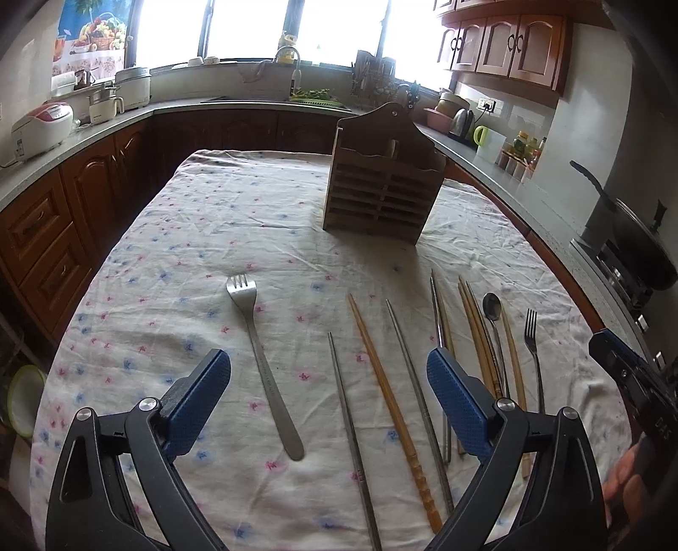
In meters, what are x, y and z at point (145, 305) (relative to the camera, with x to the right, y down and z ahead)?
(-0.176, 0.027, 0.212)

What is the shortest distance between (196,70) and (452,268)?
6.607ft

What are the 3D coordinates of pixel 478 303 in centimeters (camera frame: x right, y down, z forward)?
(19.8, 3.3, 29.8)

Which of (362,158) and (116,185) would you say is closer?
(362,158)

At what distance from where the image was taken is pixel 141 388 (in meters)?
0.15

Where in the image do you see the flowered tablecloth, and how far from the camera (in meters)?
(204, 237), 0.300 meters

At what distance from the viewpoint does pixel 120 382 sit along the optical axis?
0.497 feet

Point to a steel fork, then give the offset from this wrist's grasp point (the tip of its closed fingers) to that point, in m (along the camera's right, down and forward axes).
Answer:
[263,365], offset (-0.050, 0.035, 0.067)

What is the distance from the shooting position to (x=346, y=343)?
0.23 meters

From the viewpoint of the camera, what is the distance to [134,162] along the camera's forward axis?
94.8cm

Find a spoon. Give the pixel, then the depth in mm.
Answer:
[494, 310], 280 mm

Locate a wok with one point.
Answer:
[644, 242]

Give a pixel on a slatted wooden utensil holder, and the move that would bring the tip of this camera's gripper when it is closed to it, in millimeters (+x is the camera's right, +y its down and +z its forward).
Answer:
[384, 191], offset (75, -146, 186)

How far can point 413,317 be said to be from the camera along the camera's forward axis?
26.3 centimetres

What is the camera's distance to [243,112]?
1.06 m

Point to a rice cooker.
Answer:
(43, 123)

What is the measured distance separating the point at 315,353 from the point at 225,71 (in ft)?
6.34

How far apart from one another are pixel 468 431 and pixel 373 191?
0.30 m

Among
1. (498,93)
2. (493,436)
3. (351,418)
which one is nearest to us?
(493,436)

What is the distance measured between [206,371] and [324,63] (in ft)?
6.44

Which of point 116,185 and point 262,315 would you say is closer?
point 262,315

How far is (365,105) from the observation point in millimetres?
1404

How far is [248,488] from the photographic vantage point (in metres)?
0.12
